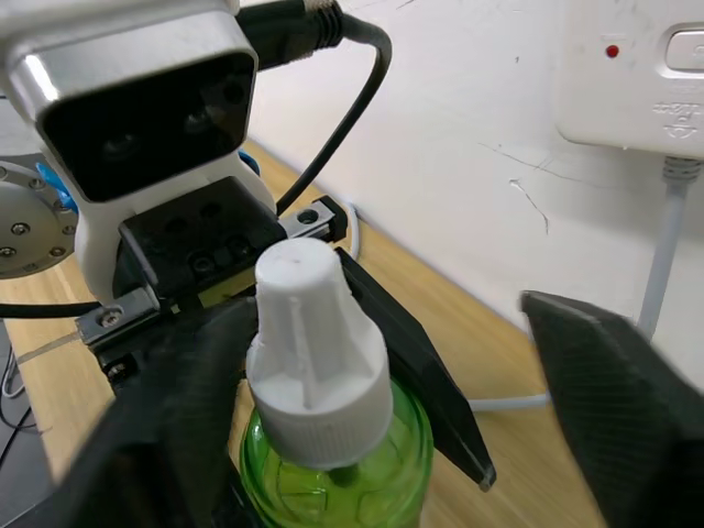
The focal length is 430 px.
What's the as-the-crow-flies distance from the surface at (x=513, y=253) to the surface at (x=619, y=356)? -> About 25.5 centimetres
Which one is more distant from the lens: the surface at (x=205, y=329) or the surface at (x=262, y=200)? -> The surface at (x=262, y=200)
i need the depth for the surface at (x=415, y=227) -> About 39.6 centimetres
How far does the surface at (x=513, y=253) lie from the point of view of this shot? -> About 31.3 centimetres
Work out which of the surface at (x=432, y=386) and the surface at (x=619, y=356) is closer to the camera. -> The surface at (x=619, y=356)
